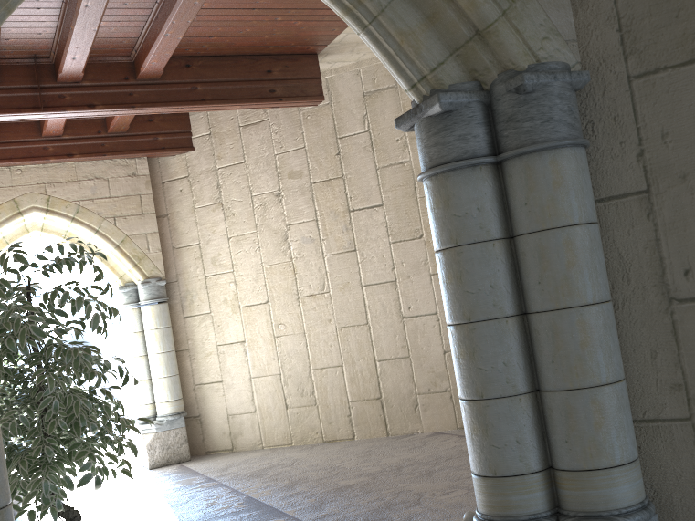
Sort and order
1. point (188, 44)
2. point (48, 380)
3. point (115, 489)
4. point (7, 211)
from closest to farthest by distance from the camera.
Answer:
1. point (48, 380)
2. point (188, 44)
3. point (115, 489)
4. point (7, 211)

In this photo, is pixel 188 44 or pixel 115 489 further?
pixel 115 489

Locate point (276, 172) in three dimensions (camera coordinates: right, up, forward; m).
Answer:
(-0.66, 0.81, 7.54)

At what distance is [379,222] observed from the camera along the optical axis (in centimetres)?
721

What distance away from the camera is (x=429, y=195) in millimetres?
2515

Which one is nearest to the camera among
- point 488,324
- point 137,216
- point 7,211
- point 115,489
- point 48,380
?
point 488,324

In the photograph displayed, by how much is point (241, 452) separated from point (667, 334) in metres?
5.76

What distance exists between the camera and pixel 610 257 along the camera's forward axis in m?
2.51

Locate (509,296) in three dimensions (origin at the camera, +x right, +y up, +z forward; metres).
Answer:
(0.48, -0.11, 2.42)

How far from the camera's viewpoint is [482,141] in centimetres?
244

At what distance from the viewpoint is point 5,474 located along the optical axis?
1.87m

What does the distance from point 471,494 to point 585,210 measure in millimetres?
2719

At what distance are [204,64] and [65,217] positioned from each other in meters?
2.09

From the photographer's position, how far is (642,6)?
2.43 meters

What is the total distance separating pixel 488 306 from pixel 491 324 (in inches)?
2.2

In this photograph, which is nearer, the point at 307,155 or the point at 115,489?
the point at 115,489

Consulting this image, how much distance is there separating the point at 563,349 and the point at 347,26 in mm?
4554

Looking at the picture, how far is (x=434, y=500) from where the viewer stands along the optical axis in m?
4.62

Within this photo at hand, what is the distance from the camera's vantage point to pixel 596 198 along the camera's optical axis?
2.53m

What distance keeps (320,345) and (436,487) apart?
104 inches

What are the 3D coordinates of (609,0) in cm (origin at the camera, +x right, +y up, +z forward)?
(78, 78, 248)

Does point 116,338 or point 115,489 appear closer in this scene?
point 115,489

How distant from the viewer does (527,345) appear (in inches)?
95.7
